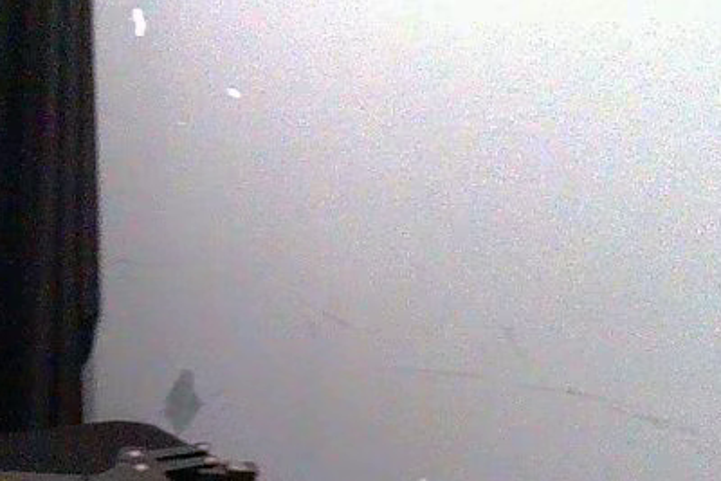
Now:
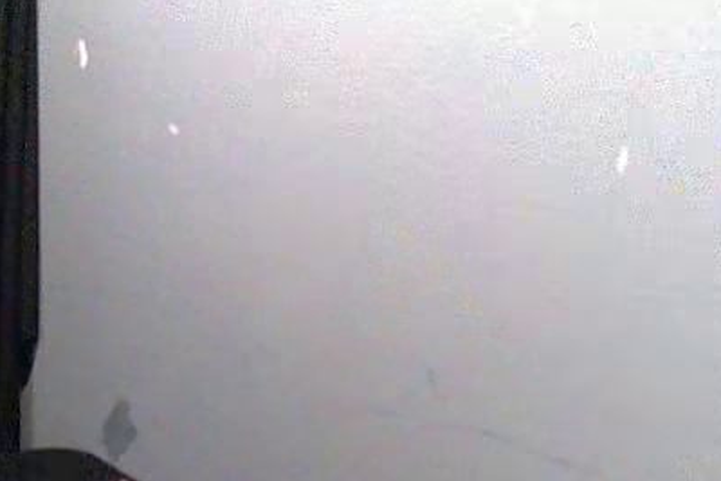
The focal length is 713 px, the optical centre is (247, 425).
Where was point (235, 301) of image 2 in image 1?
[300, 267]
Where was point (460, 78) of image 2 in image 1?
[542, 18]
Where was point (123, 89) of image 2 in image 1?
[181, 55]
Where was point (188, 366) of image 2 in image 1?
[252, 335]
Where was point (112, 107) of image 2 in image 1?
[170, 74]
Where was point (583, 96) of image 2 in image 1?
[681, 27]
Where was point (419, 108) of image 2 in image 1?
[496, 54]
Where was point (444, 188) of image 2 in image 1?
[524, 137]
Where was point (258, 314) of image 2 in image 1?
[325, 279]
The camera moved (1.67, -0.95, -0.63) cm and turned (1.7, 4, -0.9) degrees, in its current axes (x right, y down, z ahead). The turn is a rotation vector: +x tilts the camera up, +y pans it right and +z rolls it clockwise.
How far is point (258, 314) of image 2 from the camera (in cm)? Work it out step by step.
Same point in image 1: (325, 279)
Lens distortion: small
Without the rotation = (325, 279) rotated by (-1.7, -4, 0.9) degrees = (277, 302)
Parallax in x = 277 - 258 = 19 px
Pixels from centre = 277 - 247 = 30 px
Depth = (focal length * move right - pixels from centre * move ahead) / parallax = (713 * 1.67 - 30 * (-0.63)) / 19 = (1190.71 - (-18.9)) / 19 = 1209.61 / 19 = 63.7 cm
